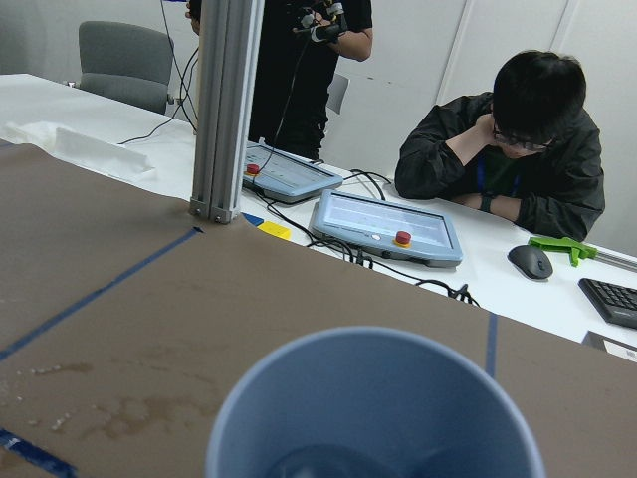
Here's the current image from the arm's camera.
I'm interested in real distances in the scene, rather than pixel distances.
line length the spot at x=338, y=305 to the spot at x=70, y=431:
29.5 centimeters
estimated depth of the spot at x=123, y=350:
41.0 centimeters
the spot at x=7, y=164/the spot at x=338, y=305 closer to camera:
The spot at x=338, y=305
